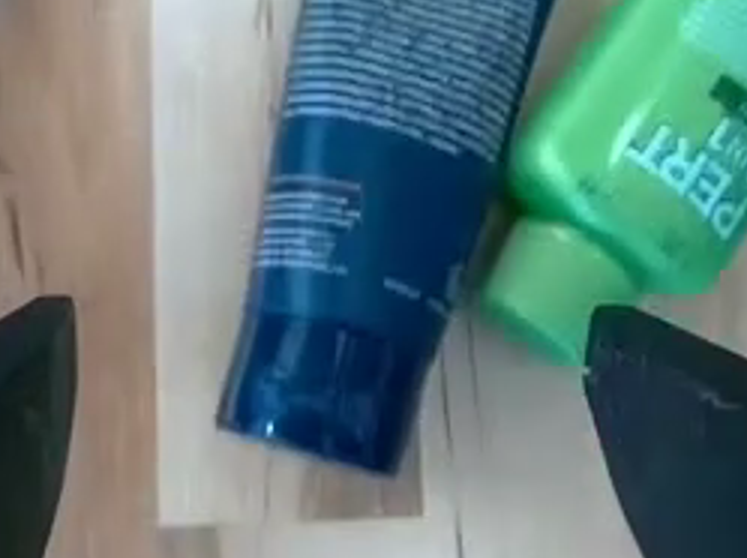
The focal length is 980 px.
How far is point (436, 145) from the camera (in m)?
0.14
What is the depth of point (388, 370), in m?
0.14
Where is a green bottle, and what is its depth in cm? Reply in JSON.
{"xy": [721, 67], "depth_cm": 14.5}
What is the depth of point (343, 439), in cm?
13.6
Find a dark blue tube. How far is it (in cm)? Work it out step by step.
Location: (376, 187)
Opposite edges: (277, 134), (495, 200)
Size in pixels = √((495 − 277)² + (200 − 134)²) = 228 px
Real size ≈ 3.5 cm
Distance from the camera = focal length × real size / size in pixels = 980 × 3.5 / 228 = 15.0 cm
